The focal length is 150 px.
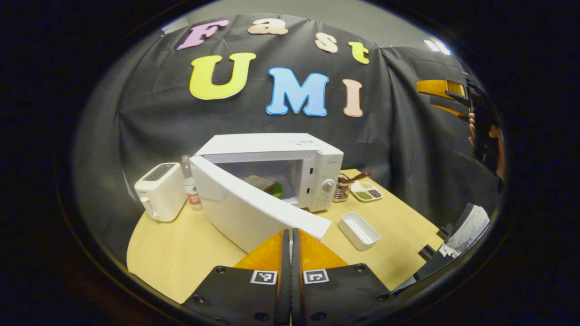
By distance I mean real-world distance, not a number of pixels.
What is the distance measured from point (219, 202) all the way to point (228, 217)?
3.9cm

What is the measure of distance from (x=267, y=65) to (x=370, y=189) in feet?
3.096

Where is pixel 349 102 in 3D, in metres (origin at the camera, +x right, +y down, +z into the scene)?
(0.394, -0.485, 0.821)

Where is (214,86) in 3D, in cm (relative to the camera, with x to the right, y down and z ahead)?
(-37.5, -44.6, 54.0)

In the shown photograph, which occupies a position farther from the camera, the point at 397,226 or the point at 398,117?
the point at 398,117

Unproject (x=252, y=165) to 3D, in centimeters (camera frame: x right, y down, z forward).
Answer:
(-16.0, -0.1, 59.5)

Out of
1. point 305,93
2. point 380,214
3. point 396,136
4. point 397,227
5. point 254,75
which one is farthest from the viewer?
point 396,136

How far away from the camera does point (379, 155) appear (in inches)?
38.85

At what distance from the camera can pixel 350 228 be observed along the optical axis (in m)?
0.393

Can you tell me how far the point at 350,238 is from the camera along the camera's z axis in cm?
38.7

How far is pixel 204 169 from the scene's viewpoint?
0.789ft

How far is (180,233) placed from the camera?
1.060 feet

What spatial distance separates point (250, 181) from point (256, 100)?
463 mm

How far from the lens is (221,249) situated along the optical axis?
320 millimetres

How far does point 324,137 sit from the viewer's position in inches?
34.00

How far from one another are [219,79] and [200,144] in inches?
15.28

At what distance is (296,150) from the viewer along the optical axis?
1.350ft

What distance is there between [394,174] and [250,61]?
132.6 cm

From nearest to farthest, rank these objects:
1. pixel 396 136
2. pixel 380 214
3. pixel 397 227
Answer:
1. pixel 397 227
2. pixel 380 214
3. pixel 396 136

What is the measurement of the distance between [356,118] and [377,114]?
21.8cm

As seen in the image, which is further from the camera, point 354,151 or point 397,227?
point 354,151

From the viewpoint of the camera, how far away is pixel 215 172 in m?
0.233

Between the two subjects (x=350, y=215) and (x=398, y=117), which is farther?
(x=398, y=117)
